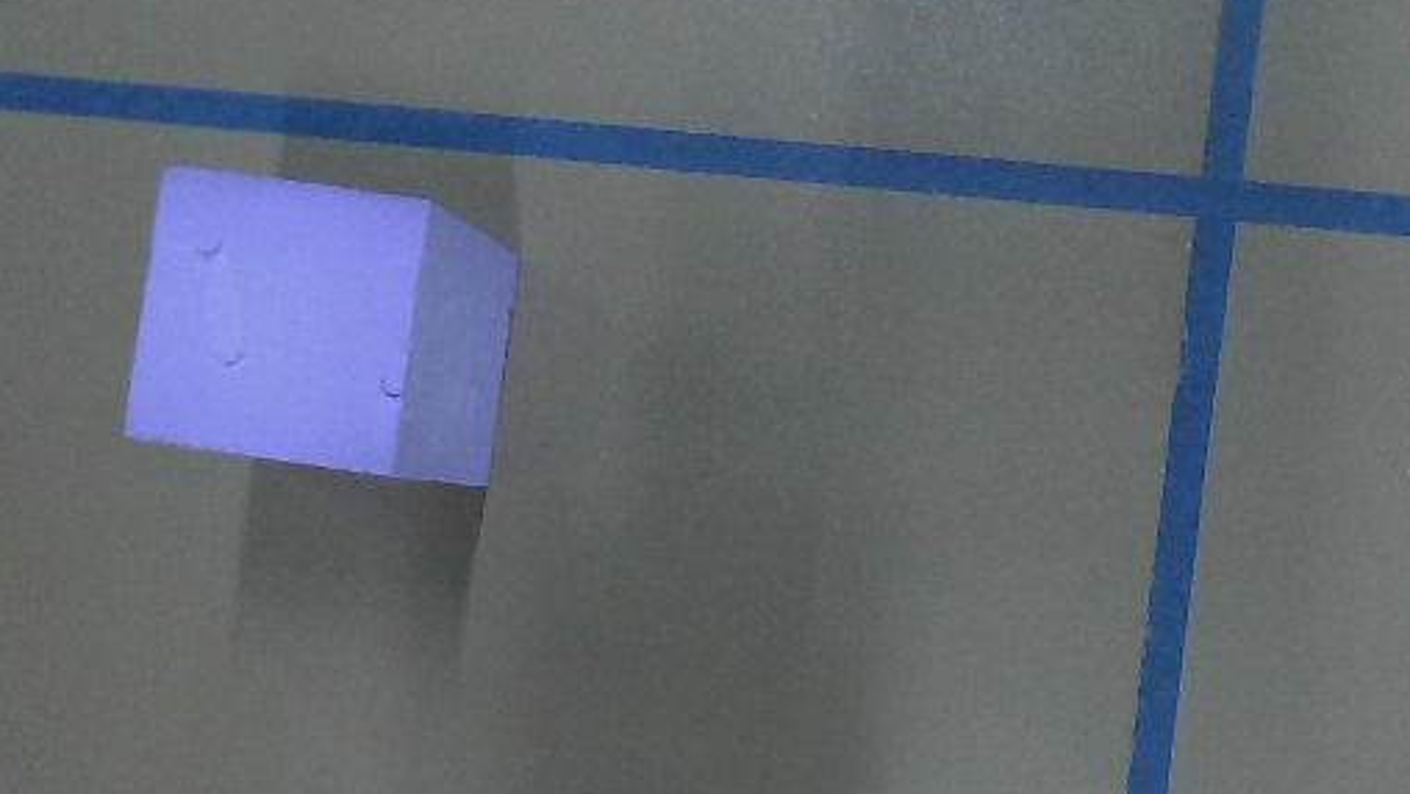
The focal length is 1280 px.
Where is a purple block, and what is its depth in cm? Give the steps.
Pixel: (326, 326)
Edges: (145, 300), (507, 352)
Apparent size = √((507 - 145)² + (352 - 300)²) = 366 px
Real size ≈ 8.3 cm
Depth = focal length · real size / apparent size = 1280 · 8.3 / 366 = 29.0 cm
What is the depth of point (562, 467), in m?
0.33
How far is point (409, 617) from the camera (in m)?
0.34
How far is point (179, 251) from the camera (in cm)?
27.3
